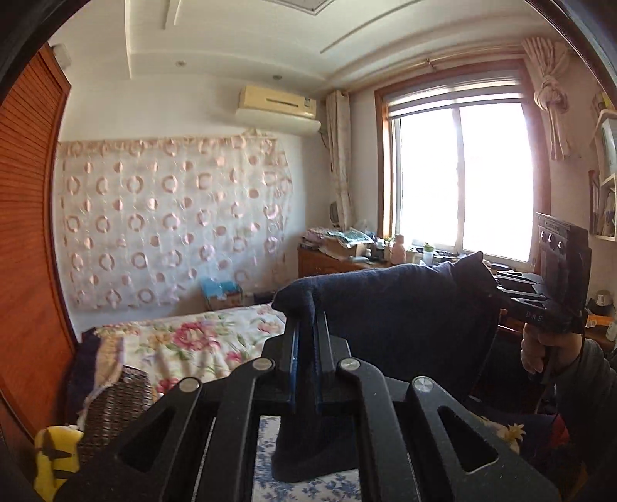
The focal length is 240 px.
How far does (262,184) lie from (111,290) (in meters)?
1.707

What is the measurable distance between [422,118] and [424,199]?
29.53 inches

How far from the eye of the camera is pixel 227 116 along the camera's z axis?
1.813 meters

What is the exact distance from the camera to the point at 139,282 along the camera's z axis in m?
1.655

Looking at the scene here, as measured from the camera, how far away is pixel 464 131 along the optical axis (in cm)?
135.7

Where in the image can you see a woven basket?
(115,402)

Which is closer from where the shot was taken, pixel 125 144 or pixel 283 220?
pixel 125 144

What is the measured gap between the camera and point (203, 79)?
1.588 meters

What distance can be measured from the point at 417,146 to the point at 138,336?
2.490 metres

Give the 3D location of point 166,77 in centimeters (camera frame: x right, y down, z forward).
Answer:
(-127.0, -162.1, 139.7)

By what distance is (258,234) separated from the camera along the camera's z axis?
2200mm

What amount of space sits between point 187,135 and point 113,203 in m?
0.847

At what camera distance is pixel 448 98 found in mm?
1366

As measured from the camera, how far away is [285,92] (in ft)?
6.248

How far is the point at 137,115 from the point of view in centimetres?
136.0

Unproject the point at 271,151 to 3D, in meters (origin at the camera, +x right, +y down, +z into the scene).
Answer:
(-0.341, -1.014, 2.112)

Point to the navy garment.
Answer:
(405, 309)

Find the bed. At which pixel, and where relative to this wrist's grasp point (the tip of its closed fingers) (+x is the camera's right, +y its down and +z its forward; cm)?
(216, 340), offset (-47.7, 40.5, 101.1)

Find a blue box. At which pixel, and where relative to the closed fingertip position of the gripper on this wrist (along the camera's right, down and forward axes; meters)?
[219,290], offset (-0.751, 0.250, 1.812)

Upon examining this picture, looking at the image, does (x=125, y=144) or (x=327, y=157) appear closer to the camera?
(x=125, y=144)

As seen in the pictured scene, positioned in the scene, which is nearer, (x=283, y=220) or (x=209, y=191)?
(x=209, y=191)
